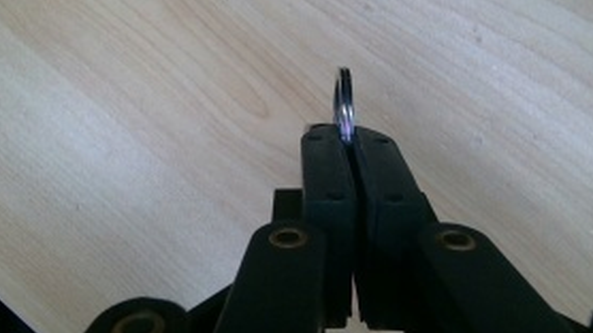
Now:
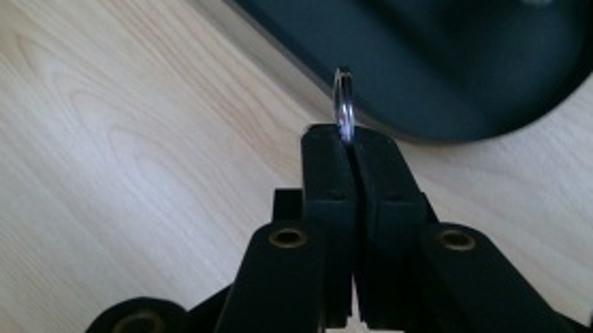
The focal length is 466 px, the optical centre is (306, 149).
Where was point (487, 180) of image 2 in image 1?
out of view
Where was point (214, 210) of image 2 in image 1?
[188, 16]
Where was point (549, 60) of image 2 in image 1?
out of view
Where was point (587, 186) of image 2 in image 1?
out of view
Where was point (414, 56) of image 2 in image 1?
out of view
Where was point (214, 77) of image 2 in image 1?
out of view
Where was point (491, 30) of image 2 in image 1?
out of view
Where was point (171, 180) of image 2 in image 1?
out of view
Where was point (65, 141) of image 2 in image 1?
out of view
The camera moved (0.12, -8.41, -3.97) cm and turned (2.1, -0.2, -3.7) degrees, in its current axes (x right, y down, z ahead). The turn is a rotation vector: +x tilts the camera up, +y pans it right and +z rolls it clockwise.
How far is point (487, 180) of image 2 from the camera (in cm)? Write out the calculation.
Match in image 1: out of view, so can't triangulate
Estimated depth ~ 23.2 cm
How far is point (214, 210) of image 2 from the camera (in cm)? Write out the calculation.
Match in image 1: (188, 16)
Lens distortion: small
Without the rotation = (188, 16) rotated by (-2.1, 0.2, 3.7) degrees = (199, 27)
Parallax in y = 27 - 210 = -183 px
Pixels from centre = 27 - 149 = -122 px
Depth = (focal length * move down - pixels from centre * move ahead) / parallax = (466 * (-8.41) - (-122) * (-3.97)) / (-183) = (-3919.06 - 484.34) / (-183) = -4403.4 / (-183) = 24.1 cm
